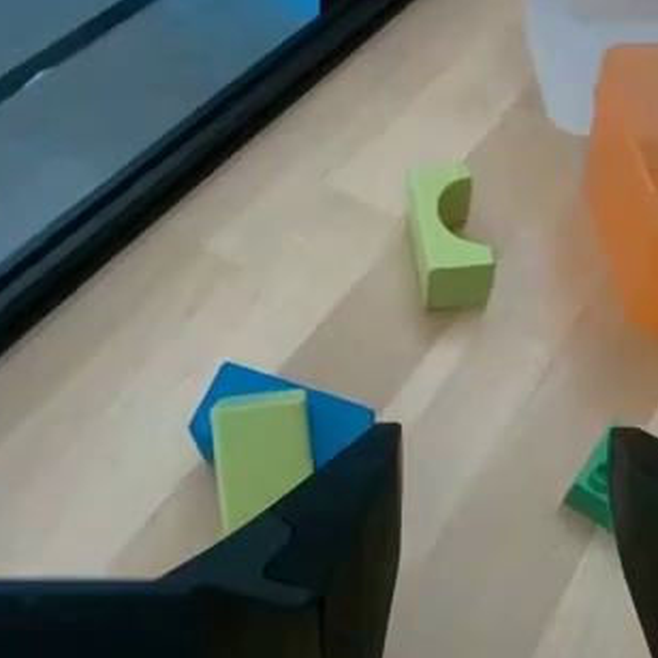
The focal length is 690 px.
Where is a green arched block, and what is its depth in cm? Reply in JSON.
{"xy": [453, 263], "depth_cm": 28.9}
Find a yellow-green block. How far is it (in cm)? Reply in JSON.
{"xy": [263, 462], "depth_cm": 21.5}
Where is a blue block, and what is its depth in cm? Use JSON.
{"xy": [340, 417], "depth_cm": 24.7}
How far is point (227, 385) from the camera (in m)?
0.251
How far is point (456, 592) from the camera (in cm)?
24.7
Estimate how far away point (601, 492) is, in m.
0.251
